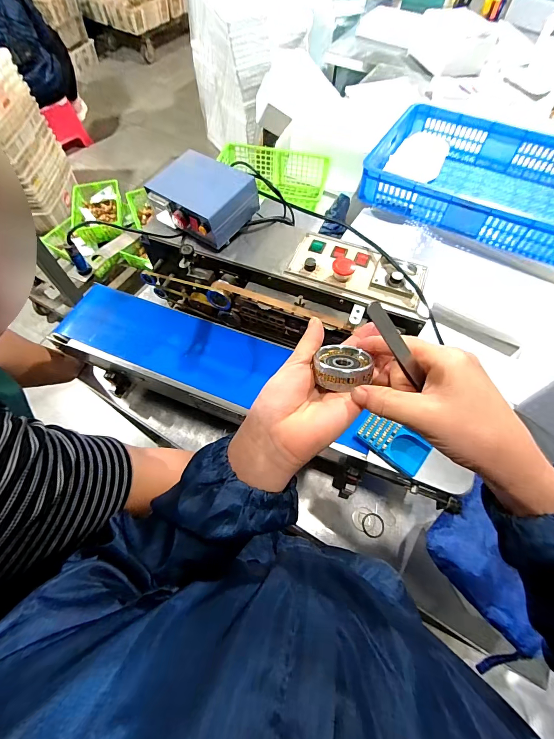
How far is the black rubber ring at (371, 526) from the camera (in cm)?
61.3
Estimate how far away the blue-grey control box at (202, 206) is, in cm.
57.2
